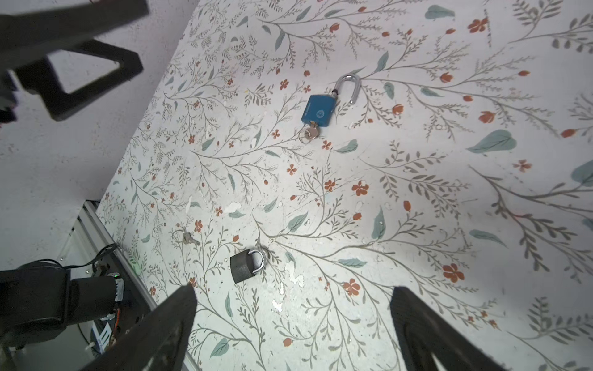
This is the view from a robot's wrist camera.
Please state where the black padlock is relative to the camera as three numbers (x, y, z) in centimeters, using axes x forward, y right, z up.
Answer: (25.8, -6.0, -9.9)
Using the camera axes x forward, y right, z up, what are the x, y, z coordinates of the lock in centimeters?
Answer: (26.7, 3.0, 8.6)
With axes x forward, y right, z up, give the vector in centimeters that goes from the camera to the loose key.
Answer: (33.4, -17.2, -8.6)
